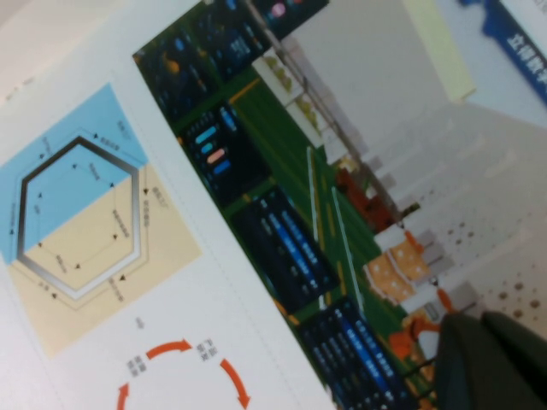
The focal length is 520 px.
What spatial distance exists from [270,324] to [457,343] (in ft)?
0.19

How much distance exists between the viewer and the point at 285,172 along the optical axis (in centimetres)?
15.0

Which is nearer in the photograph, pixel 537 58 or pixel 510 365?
pixel 510 365

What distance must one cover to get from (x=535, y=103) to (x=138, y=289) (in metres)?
0.12

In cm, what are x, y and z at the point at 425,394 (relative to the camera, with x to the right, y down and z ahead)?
(3.9, 4.5, 13.2)

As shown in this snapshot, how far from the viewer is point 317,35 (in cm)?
15.3

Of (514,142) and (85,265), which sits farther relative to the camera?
(85,265)

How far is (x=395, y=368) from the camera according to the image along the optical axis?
5.29 inches

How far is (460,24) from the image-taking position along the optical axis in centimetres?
14.3

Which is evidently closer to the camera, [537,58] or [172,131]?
[537,58]

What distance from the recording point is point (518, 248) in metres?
0.13

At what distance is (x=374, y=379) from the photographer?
0.444ft

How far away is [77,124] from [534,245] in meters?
0.14

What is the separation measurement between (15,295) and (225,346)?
75 mm

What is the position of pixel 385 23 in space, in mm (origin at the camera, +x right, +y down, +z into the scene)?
(32, -55, 148)

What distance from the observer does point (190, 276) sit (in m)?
0.15

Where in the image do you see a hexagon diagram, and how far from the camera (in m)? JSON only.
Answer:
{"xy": [78, 214], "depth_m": 0.168}

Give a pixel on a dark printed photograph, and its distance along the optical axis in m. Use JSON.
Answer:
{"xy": [282, 214], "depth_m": 0.148}

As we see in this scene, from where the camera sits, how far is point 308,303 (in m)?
0.14
